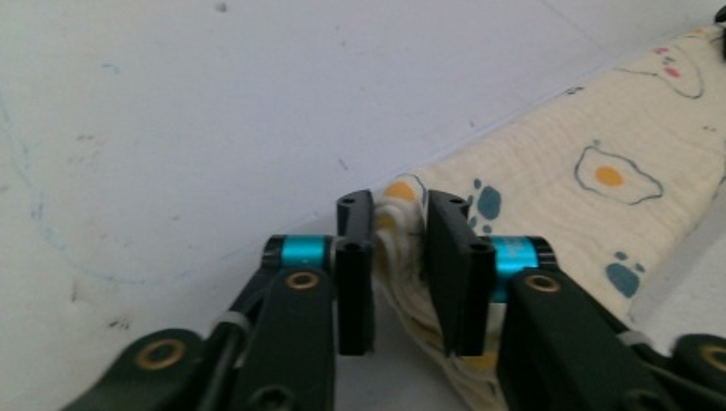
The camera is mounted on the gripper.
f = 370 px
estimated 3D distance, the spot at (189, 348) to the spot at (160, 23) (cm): 16
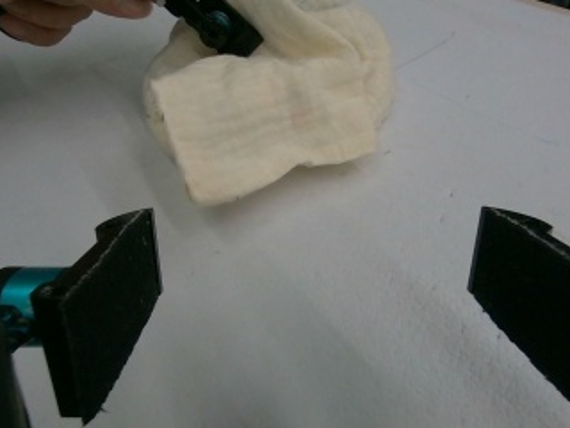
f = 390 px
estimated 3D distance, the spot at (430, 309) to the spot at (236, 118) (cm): 12
